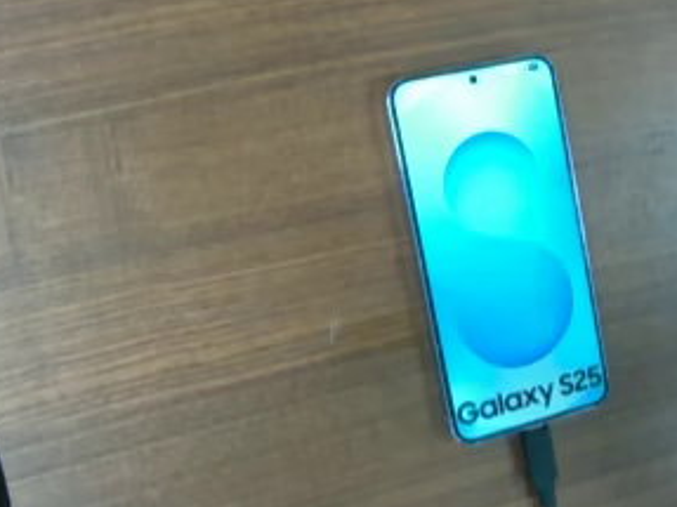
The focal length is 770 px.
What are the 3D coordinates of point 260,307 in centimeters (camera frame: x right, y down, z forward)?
(-2.9, 2.0, 29.3)

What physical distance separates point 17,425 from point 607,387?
22.8 centimetres

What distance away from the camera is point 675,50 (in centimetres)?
32.0

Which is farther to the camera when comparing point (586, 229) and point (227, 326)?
point (586, 229)

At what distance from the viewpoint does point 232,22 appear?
28.2 cm

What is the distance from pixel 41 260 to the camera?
27.6cm

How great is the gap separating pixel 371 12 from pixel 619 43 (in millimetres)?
109

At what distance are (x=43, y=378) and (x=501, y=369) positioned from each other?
0.171 meters

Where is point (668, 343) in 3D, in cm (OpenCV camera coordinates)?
(14.5, 3.9, 32.9)

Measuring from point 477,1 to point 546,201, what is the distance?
3.36 inches

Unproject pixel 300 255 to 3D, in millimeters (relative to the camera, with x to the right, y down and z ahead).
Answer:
(-14, 1, 294)

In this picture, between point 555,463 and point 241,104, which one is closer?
point 241,104

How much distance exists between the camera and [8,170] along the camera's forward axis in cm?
27.1

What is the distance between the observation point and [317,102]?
0.290m

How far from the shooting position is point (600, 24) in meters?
0.312

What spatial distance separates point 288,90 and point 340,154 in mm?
31

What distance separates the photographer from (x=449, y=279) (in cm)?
29.8

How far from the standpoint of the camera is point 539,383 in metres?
0.308

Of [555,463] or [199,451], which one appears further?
[555,463]

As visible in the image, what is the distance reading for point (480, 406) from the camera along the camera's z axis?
0.997ft

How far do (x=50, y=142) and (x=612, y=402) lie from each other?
247 mm
